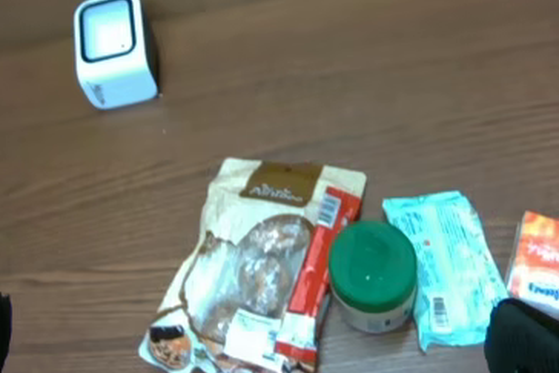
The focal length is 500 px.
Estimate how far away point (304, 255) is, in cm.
43.7
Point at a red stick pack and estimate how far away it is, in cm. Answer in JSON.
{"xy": [304, 278], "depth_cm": 41.9}
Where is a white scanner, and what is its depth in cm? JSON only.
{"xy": [114, 48], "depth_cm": 60.6}
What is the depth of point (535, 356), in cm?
7.9
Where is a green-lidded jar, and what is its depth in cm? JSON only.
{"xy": [373, 272], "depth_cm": 36.3}
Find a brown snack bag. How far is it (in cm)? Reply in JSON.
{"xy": [252, 267], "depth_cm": 44.8}
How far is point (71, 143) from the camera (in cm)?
62.4
